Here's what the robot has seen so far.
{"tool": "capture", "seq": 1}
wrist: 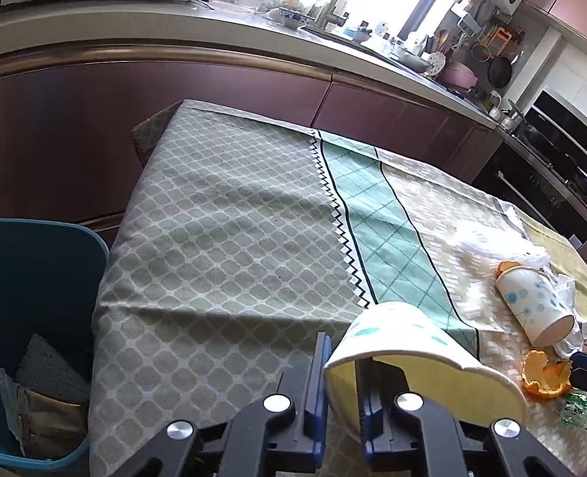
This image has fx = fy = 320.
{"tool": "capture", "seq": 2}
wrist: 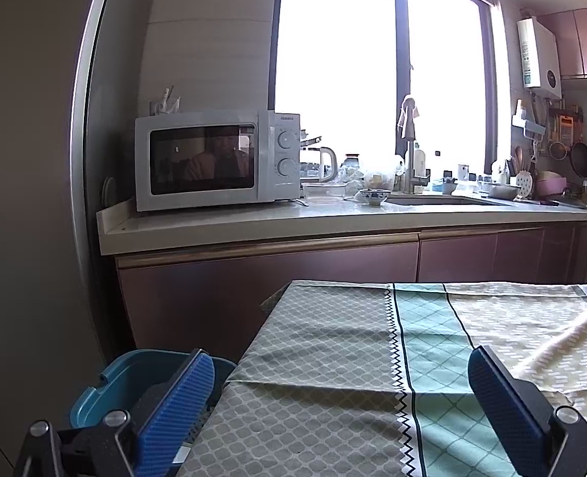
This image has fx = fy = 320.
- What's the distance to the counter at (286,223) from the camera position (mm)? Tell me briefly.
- It's roughly 650 mm from the lens.
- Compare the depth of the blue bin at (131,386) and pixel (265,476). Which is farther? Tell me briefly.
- The blue bin at (131,386) is farther.
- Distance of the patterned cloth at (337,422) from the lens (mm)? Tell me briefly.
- The depth is 212 mm.
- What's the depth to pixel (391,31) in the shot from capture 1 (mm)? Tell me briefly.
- That's 1463 mm.
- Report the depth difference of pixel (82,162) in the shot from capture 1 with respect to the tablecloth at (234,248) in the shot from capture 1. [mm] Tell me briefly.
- Pixel (82,162) in the shot from capture 1 is 221 mm farther back.
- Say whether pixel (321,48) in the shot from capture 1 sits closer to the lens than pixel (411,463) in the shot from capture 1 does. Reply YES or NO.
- NO
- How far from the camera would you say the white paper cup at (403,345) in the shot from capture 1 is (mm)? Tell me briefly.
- 90 mm, roughly.
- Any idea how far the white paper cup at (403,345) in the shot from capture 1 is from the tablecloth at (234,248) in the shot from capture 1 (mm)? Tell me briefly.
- Around 128 mm.
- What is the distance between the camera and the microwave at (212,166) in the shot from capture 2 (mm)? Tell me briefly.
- About 772 mm.
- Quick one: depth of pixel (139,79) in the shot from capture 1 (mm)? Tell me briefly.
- Somewhere near 385 mm.
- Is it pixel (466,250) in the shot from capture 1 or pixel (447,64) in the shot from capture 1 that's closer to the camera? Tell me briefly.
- That's pixel (466,250) in the shot from capture 1.
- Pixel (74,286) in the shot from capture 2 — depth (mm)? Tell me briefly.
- Looks like 463 mm.
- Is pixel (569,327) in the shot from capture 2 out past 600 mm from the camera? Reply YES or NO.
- NO
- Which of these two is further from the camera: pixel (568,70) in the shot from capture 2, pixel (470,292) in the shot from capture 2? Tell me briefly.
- Pixel (568,70) in the shot from capture 2 is further away.
